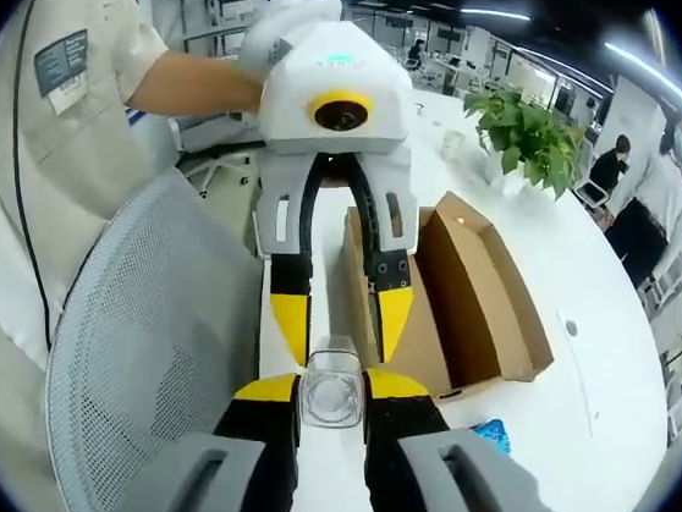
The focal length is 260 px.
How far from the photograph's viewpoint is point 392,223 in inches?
5.67

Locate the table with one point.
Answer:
[604, 339]

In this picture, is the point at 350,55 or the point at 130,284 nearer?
the point at 350,55

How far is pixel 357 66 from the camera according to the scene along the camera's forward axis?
77 millimetres

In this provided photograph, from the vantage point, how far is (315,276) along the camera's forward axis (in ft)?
1.372

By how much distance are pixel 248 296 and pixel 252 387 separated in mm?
316

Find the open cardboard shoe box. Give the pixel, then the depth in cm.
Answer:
(483,290), 33.4 cm

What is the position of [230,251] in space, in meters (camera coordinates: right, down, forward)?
(-0.162, -0.008, 0.355)

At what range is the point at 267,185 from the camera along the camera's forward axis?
0.454 feet

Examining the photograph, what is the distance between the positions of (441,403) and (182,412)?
330 mm

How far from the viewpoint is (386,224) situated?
0.471 ft

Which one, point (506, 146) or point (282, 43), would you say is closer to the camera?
point (282, 43)

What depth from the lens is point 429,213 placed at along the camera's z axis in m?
0.413

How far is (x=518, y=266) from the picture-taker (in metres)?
0.463

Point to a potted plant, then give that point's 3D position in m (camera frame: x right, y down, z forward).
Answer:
(531,131), at (0.471, -0.307, 0.450)

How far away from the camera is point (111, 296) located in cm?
16.8

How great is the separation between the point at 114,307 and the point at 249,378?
221 mm

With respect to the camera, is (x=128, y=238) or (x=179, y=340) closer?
(x=128, y=238)

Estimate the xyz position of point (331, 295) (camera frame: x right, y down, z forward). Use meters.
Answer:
(-0.014, 0.061, 0.397)

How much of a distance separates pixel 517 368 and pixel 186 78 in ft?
1.705
